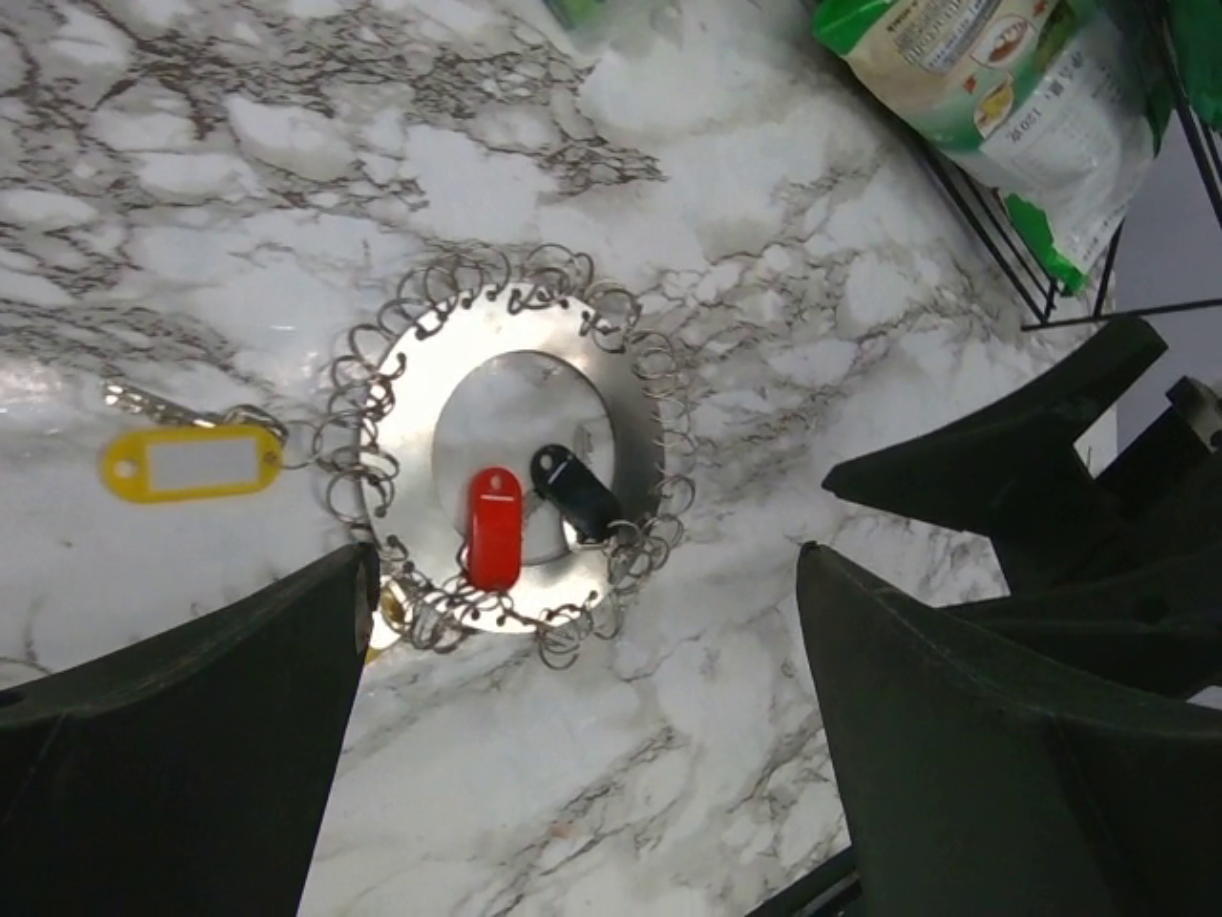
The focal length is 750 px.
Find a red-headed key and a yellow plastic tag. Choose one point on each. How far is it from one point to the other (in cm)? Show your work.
Red-headed key: at (493, 526), depth ≈ 28.6 cm
Yellow plastic tag: at (163, 463), depth ≈ 22.5 cm
Difference in the image plane ≈ 9.4 cm
Depth difference = 28.6 - 22.5 = 6.1 cm
Distance = √(difference in the image plane² + depth difference²) = √(9.4² + 6.1²) = 11.2 cm
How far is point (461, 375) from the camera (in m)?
0.285
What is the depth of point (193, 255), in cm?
22.9
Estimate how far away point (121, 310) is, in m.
0.218
